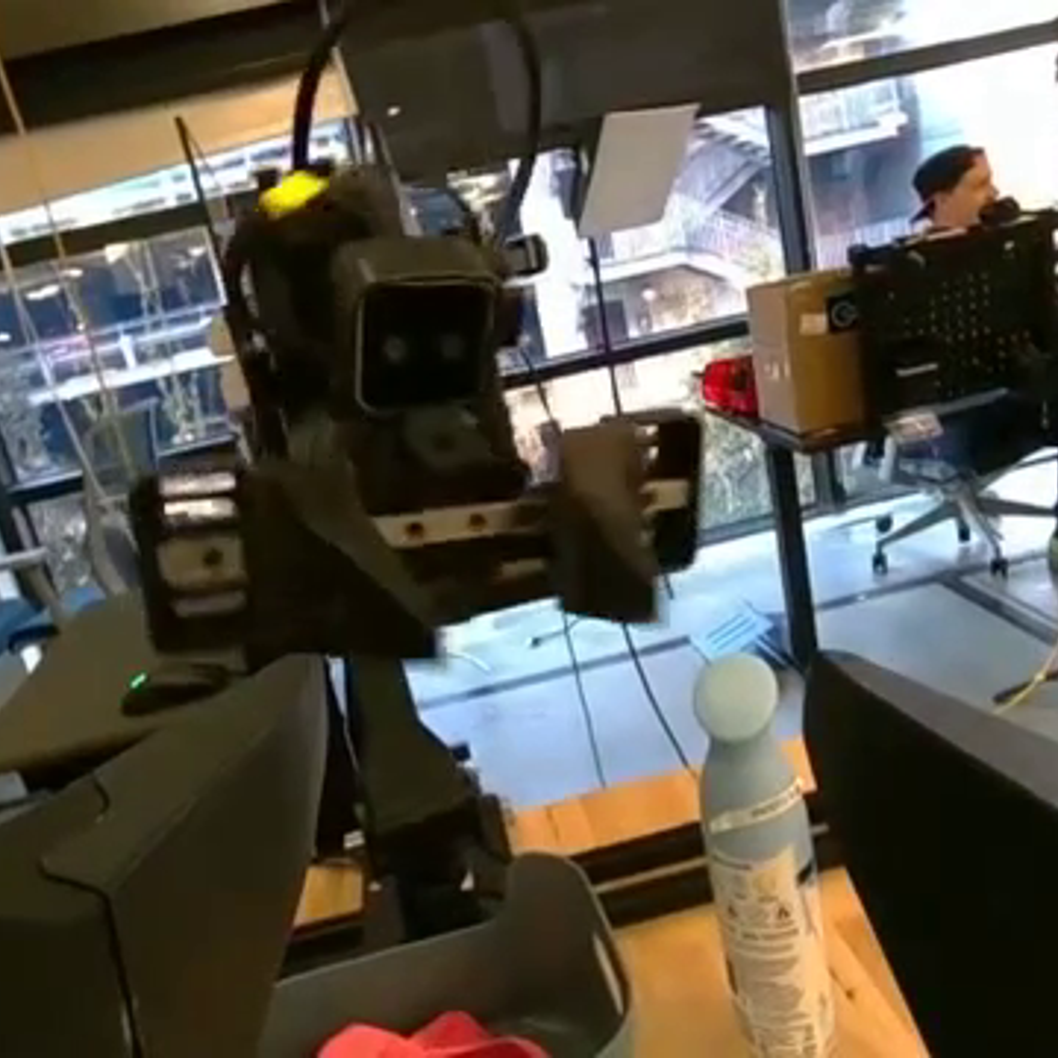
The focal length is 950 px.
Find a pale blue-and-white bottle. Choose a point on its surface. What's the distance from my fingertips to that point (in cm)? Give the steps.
Where the fingertips would meet: at (580, 690), depth ≈ 10.9 cm
Pale blue-and-white bottle: at (759, 856), depth ≈ 51.9 cm
Forward = object depth - fingertip depth = 51.9 - 10.9 = 41.0 cm
Right of the fingertips ≈ 13.8 cm
Down from the fingertips ≈ 16.1 cm
Straight-line distance = √(forward² + right² + down²) = √(41.0² + 13.8² + 16.1²) = 46.2 cm
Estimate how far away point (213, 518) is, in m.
0.27
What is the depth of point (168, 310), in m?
3.48
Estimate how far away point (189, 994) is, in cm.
7.0
